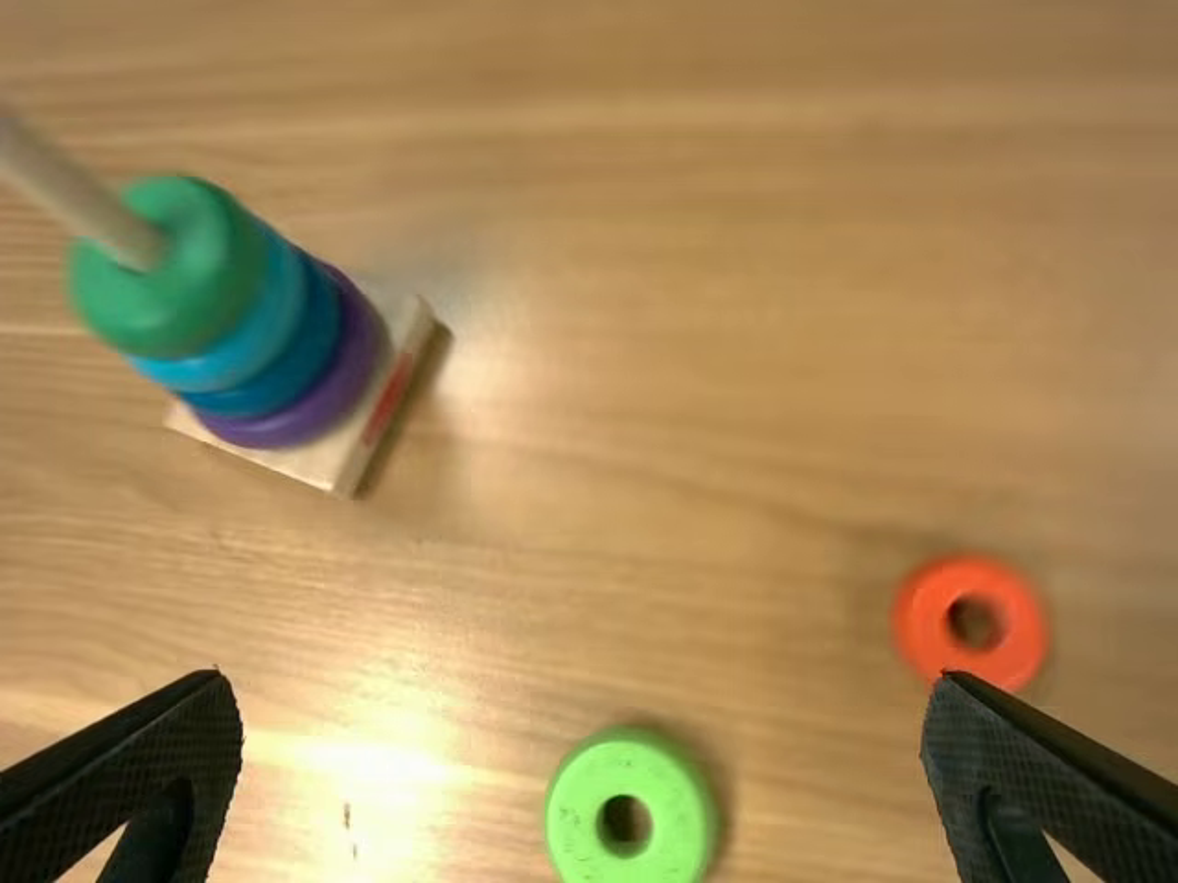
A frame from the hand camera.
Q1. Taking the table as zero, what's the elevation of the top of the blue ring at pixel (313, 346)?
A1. 5.8 cm.

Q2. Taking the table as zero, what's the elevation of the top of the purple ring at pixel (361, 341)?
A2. 4.0 cm.

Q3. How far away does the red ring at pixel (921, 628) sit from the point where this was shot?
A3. 21.6 cm.

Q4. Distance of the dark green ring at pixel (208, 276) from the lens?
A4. 20.6 cm.

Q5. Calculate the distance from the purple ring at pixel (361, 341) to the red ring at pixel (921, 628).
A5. 21.2 cm.

